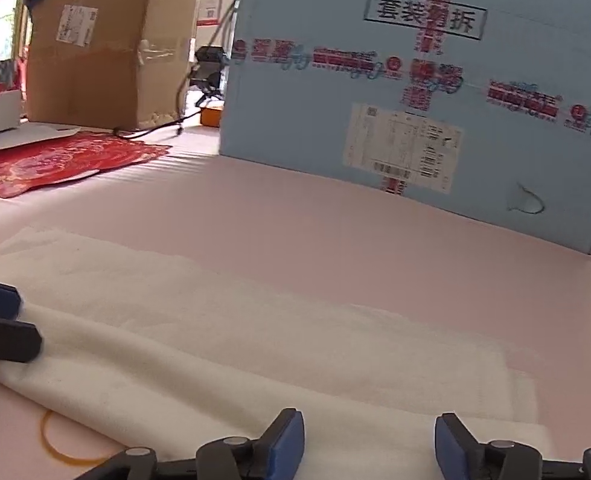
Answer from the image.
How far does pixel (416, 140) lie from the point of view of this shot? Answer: 46.5 cm.
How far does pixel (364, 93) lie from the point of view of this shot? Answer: 47.9 cm.
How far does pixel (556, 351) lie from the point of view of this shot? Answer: 23.5 cm.
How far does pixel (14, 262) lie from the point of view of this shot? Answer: 26.8 cm.
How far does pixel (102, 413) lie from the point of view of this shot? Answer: 15.7 cm.
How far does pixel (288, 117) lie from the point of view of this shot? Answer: 52.9 cm.
